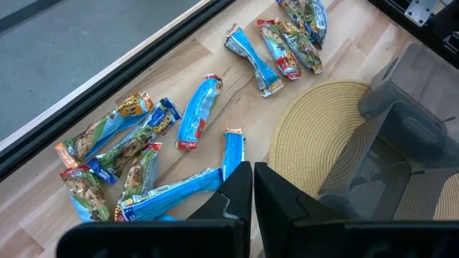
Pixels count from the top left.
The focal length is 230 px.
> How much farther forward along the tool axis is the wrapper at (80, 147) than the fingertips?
approx. 16.3 cm
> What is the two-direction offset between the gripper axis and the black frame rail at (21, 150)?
left 26.6 cm / down 6.2 cm
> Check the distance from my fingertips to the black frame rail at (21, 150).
approx. 31.5 cm
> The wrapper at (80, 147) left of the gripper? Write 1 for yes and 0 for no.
1
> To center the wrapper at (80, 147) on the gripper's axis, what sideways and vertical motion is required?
left 19.7 cm / down 6.0 cm
